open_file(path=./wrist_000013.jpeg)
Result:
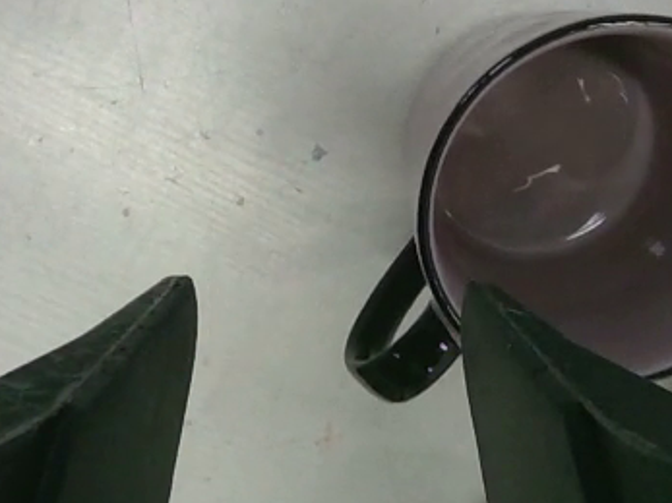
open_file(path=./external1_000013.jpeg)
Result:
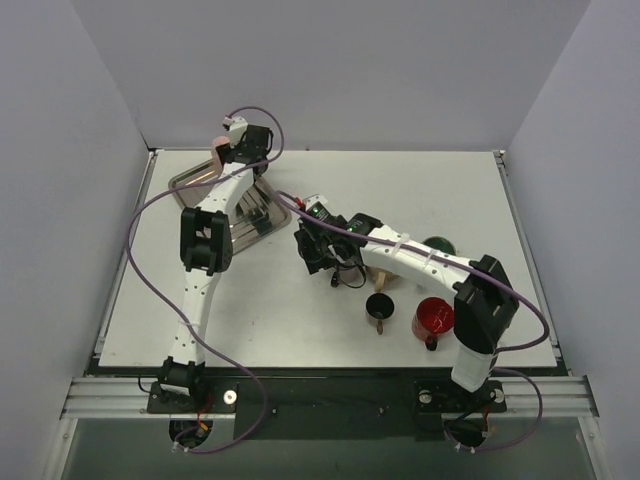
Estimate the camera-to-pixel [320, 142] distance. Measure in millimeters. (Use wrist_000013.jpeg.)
251
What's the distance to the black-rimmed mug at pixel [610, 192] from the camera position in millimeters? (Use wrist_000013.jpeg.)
240
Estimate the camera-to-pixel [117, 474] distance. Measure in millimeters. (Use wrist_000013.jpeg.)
98
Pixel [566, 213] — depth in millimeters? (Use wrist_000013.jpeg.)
245
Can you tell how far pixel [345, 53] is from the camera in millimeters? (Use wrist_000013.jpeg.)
241
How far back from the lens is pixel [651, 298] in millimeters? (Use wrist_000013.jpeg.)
204
